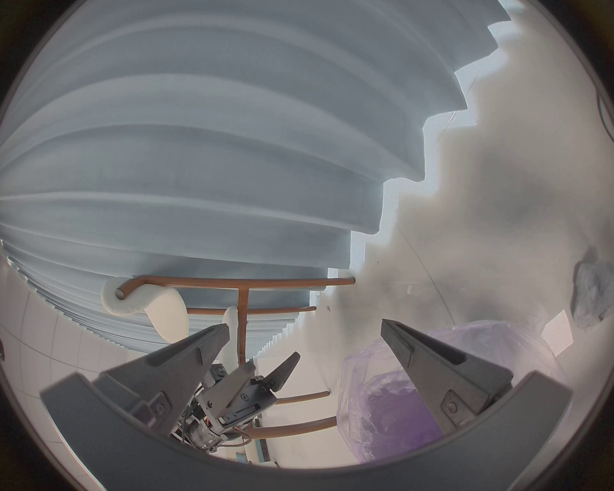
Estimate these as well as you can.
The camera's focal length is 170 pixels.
Question: What's the depth of pixel [429, 220] in this frame? (Unit: m) Roughly is fine.
Answer: 0.36

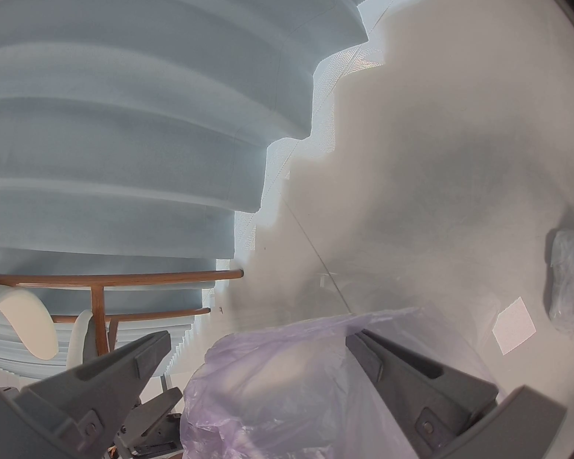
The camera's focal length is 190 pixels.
Question: What's the depth of pixel [279, 241] in this frame? (Unit: m) Roughly is fine.
Answer: 0.44

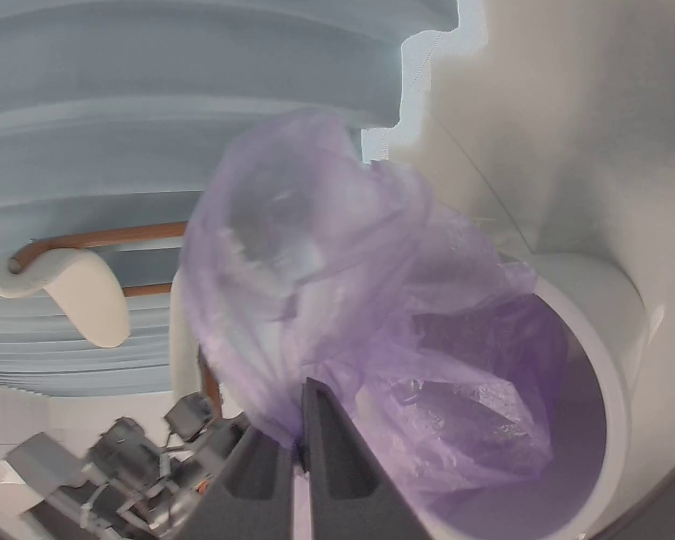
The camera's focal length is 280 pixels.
Question: What's the depth of pixel [121, 329] in this frame? (Unit: m) Roughly is fine.
Answer: 0.63

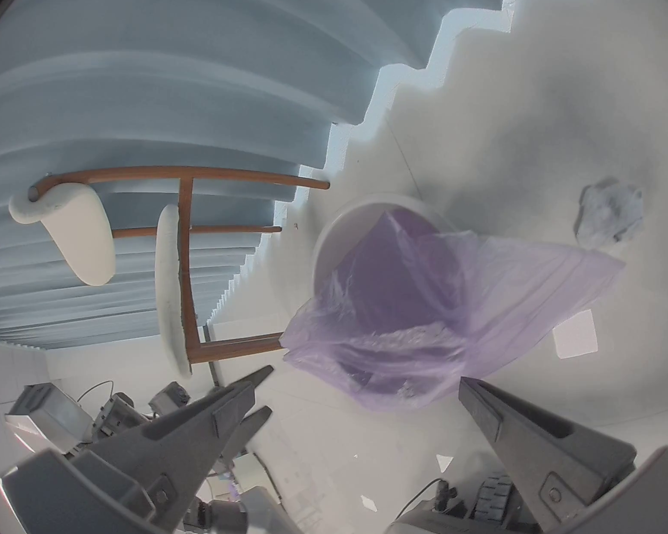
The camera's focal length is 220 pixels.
Question: What's the depth of pixel [276, 286] in this frame? (Unit: m) Roughly is fine.
Answer: 1.01

